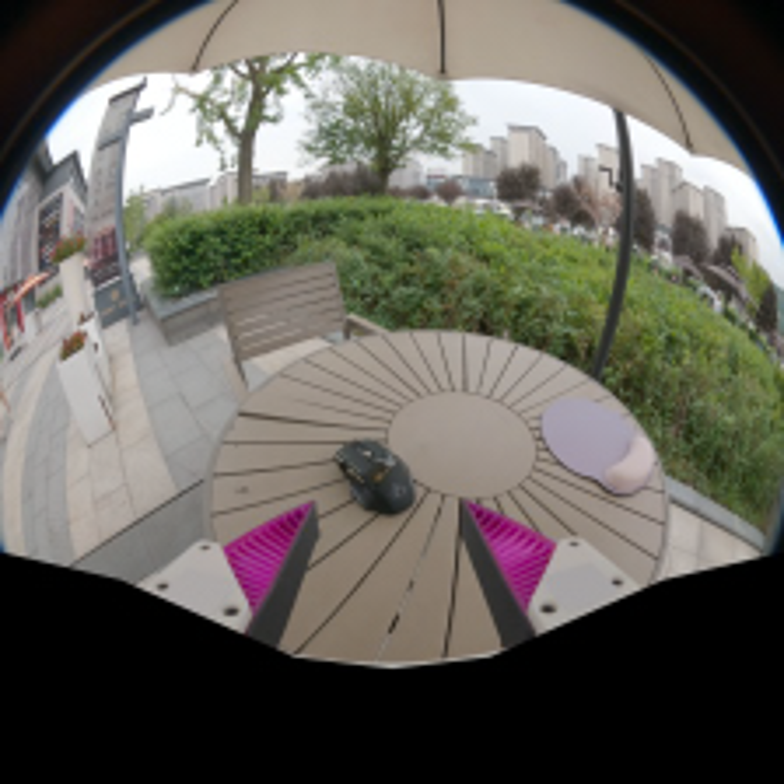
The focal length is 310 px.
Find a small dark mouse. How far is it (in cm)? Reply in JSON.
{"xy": [379, 481], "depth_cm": 35.8}
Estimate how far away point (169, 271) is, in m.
2.406
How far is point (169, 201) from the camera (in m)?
3.130
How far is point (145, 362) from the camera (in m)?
2.228
